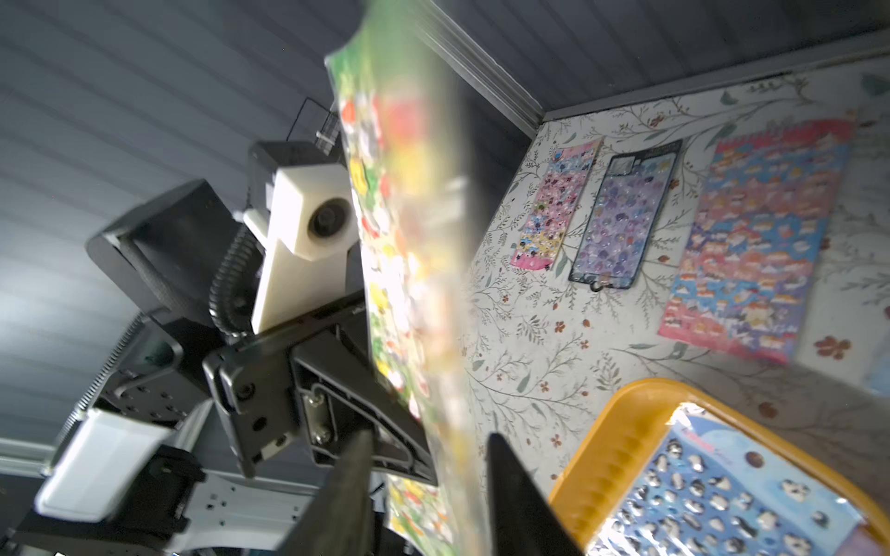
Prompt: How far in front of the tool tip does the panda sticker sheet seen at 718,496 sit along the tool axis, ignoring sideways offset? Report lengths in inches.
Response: 3.0

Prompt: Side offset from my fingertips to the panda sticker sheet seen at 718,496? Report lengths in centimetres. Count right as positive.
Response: 21.3

